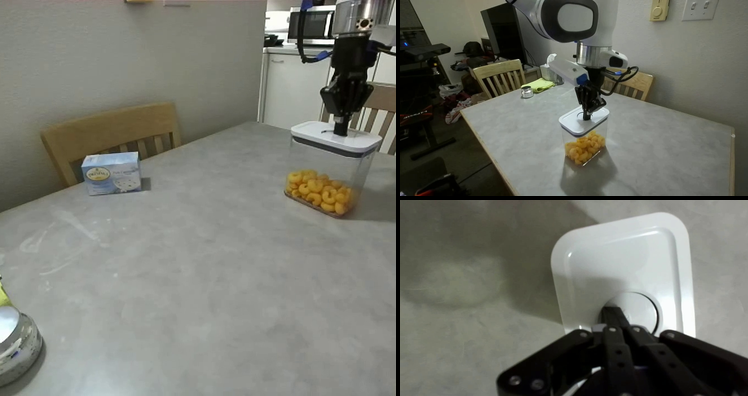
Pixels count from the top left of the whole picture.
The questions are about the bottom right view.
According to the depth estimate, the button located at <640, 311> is 171 mm from the camera.
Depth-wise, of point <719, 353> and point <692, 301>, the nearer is point <719, 353>.
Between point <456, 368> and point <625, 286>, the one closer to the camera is point <625, 286>.
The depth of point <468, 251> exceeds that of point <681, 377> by 229 mm.
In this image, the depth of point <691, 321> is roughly 174 mm.
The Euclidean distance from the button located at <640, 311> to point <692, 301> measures 43 mm.
